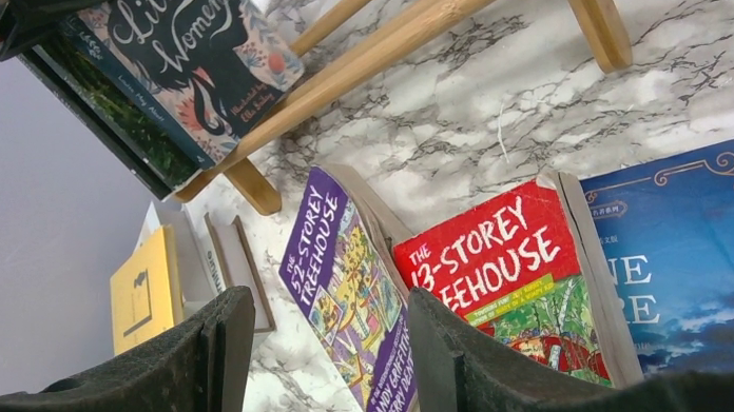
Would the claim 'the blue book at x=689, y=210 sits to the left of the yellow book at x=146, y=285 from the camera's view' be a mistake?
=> Yes.
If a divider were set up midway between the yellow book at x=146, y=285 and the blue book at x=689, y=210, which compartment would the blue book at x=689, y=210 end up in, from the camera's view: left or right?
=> Right.
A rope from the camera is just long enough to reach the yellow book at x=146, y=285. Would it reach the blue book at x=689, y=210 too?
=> Yes.
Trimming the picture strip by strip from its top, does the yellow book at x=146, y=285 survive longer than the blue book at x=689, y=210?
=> Yes.
